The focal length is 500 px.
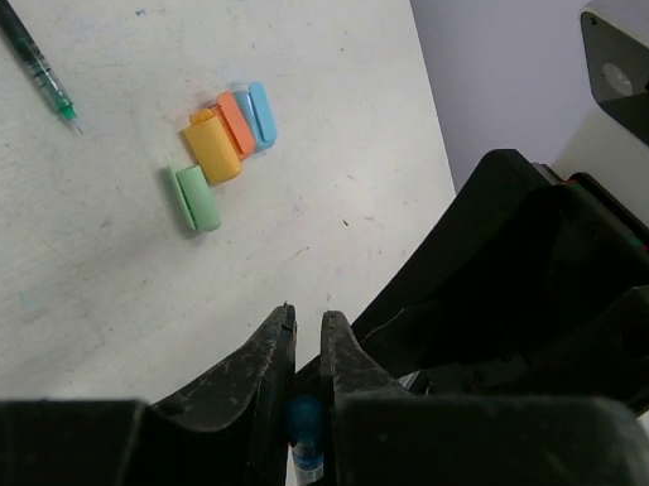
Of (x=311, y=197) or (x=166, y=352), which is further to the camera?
(x=311, y=197)

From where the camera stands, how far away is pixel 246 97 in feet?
1.130

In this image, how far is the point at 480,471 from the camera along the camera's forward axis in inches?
1.20

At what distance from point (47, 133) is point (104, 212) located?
0.154ft

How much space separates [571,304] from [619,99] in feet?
0.188

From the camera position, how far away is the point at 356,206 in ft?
1.550

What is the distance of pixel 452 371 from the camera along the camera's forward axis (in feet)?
0.617

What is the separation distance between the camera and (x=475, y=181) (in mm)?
154

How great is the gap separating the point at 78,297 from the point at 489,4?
582 millimetres

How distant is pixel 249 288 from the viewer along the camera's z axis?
1.144 ft

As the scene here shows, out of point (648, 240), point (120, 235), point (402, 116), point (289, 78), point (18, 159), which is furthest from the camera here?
point (402, 116)

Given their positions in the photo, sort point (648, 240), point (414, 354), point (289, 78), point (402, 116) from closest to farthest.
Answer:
point (648, 240) → point (414, 354) → point (289, 78) → point (402, 116)

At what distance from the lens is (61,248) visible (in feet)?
0.808

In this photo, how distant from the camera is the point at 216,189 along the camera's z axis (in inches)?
13.10

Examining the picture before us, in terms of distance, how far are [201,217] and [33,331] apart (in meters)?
0.109

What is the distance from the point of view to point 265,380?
0.089 meters

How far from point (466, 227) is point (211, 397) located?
10.0cm

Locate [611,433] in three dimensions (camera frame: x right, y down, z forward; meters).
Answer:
(0.020, 0.013, 0.033)

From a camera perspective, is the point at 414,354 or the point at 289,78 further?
the point at 289,78

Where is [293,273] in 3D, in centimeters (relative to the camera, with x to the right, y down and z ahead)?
(-2.4, 2.4, 39.0)

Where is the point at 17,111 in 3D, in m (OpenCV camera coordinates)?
(-0.145, -0.062, 0.236)

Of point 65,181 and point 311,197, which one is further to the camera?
point 311,197

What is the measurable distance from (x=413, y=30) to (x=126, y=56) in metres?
0.421
